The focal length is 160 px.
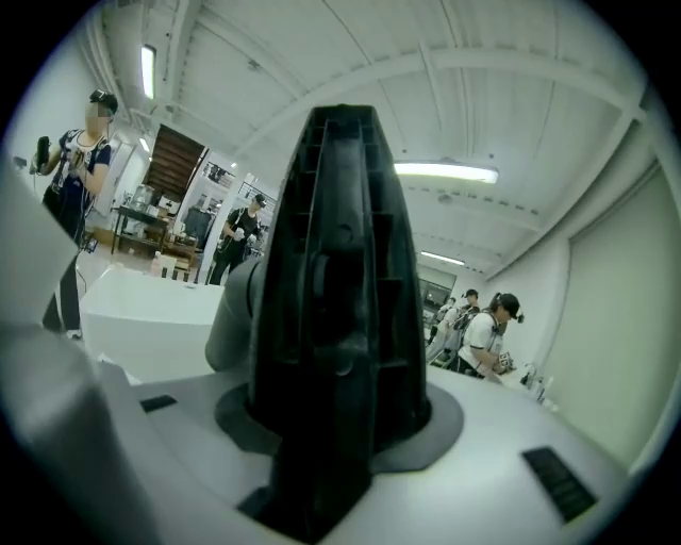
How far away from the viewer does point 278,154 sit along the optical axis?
8.872ft

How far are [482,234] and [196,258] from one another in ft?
20.493

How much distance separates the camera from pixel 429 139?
1362 millimetres

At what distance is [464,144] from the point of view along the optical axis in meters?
1.176

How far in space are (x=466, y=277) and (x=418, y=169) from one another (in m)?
4.150

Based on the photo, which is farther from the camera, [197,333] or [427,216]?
[427,216]

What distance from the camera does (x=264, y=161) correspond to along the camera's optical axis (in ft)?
10.033

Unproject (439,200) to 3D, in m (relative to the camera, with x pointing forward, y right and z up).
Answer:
(1.856, 1.321, 0.988)

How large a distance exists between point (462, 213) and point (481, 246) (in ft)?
4.741

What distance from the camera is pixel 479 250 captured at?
10.922ft

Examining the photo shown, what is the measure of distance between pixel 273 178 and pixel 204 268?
294.9cm

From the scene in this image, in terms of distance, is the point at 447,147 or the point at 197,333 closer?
the point at 197,333

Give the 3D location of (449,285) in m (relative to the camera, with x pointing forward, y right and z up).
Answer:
(4.396, 3.312, -0.361)

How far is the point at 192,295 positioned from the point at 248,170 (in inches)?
142.71

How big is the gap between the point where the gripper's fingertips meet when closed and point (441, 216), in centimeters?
364.2

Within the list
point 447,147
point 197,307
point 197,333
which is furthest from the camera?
point 447,147

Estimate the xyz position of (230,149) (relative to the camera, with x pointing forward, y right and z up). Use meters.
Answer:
(2.670, -2.529, 2.833)

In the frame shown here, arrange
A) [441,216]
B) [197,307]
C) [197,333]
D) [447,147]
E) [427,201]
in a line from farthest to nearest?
[441,216]
[427,201]
[447,147]
[197,307]
[197,333]

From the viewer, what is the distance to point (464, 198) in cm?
195.9

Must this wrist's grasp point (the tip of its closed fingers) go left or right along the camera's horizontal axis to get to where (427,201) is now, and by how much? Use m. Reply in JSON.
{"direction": "right", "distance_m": 1.401}

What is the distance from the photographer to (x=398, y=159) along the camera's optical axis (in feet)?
6.206

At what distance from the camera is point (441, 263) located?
14.838 ft

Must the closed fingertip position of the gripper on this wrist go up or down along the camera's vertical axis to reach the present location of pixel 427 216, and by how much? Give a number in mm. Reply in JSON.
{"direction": "up", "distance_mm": 1292}

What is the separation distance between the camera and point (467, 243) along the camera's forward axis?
131.80 inches

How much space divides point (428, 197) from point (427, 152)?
0.866 metres

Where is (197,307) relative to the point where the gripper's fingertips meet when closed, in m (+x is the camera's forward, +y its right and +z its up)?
(0.809, -1.030, -0.185)
